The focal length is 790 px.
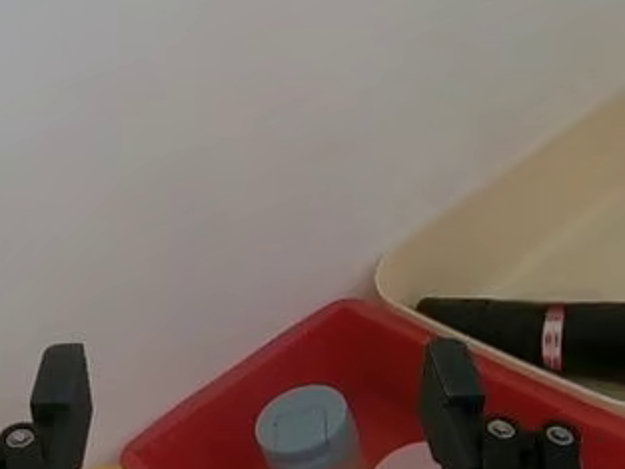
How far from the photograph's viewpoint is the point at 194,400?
18.38 inches

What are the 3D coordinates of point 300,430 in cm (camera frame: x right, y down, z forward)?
(-0.6, 9.7, 38.6)

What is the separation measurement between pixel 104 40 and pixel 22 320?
15.5cm

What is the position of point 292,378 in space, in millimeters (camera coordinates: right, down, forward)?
(-13, 90, 486)

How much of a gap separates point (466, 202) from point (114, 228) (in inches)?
9.90

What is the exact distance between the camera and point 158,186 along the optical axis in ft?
1.462

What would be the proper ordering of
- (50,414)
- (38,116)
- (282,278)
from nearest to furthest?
(50,414)
(38,116)
(282,278)

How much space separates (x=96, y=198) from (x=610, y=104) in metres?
0.399

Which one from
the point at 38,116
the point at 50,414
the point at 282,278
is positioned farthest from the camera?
the point at 282,278

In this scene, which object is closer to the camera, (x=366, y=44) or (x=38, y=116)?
(x=38, y=116)

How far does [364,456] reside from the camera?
444mm

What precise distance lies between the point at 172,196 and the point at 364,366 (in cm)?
16.0

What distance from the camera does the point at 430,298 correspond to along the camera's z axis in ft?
1.826

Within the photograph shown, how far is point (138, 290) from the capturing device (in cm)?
44.8

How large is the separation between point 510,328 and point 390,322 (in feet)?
0.229

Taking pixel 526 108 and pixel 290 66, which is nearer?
pixel 290 66

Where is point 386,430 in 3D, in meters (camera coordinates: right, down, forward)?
(0.043, 0.116, 0.464)

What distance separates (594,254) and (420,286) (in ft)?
0.435

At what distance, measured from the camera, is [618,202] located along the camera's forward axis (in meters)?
0.632

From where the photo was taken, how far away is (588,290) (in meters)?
0.548

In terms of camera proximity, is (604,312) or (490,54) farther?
(490,54)

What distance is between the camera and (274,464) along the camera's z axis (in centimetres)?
38.4

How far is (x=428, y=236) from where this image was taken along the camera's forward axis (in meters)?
0.551
